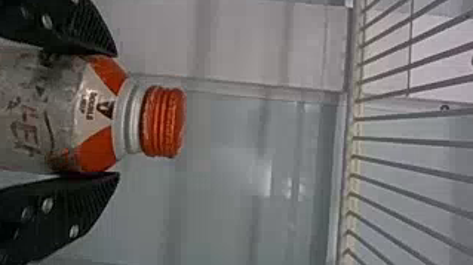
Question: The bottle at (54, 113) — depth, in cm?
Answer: The bottle at (54, 113) sits about 14.0 cm away.

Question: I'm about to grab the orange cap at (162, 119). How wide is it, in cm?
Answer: Something like 2.2 cm.

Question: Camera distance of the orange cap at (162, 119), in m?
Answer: About 0.156 m from the camera.

